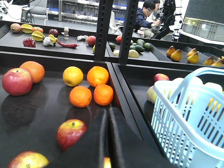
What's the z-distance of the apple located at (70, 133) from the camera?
14.8 inches

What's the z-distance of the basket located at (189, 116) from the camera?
22.3 inches

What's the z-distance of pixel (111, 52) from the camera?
40.9 inches

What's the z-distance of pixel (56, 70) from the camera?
33.3 inches

